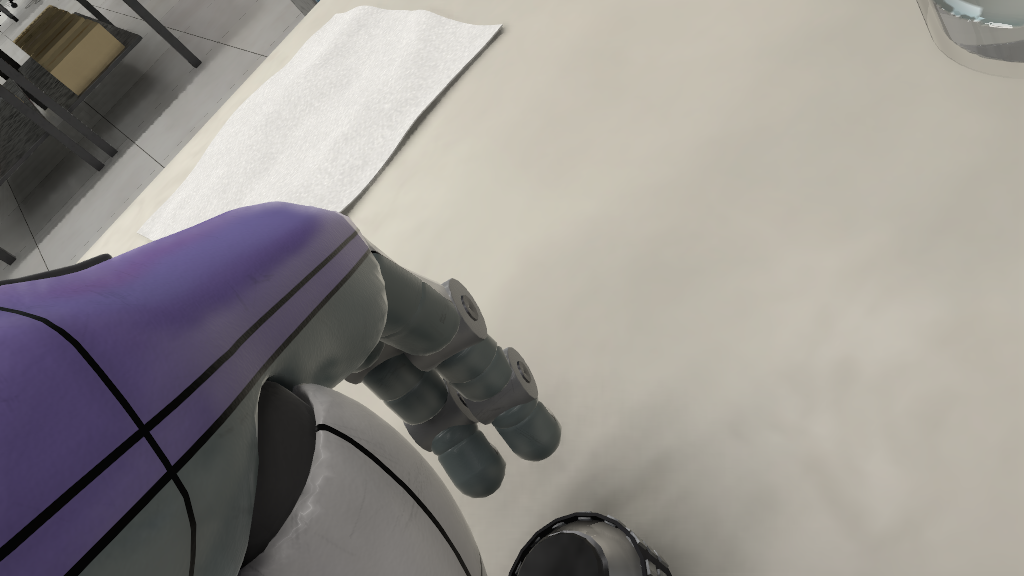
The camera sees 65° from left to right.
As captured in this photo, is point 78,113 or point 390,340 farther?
point 78,113

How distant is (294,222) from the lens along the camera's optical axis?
0.120 metres

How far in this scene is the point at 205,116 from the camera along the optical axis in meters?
3.308

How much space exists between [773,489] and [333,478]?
0.454ft

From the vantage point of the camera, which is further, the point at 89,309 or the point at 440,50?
the point at 440,50

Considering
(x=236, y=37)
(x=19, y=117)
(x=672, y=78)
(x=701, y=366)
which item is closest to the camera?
(x=701, y=366)

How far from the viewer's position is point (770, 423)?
0.672 ft

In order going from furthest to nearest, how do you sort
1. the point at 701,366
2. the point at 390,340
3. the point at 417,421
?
the point at 701,366 > the point at 417,421 > the point at 390,340

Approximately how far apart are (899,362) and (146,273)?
0.172 meters

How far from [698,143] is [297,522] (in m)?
0.226

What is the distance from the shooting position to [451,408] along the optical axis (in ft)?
0.657

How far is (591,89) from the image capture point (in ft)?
1.096

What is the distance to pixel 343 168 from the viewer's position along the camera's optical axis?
40.9 centimetres

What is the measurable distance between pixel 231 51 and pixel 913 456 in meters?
3.858

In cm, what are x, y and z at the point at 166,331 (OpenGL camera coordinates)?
(-3.3, -0.4, -7.7)

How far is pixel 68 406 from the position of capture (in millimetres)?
64

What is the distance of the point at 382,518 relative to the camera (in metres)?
0.088

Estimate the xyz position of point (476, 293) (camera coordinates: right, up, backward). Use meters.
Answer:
(-0.013, -0.002, -0.299)

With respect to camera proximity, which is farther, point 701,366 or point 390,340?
point 701,366

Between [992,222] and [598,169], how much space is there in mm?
135

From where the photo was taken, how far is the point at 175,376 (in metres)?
0.074

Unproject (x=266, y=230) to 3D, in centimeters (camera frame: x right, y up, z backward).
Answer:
(-3.4, 0.8, -11.3)

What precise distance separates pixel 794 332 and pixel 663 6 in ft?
0.591
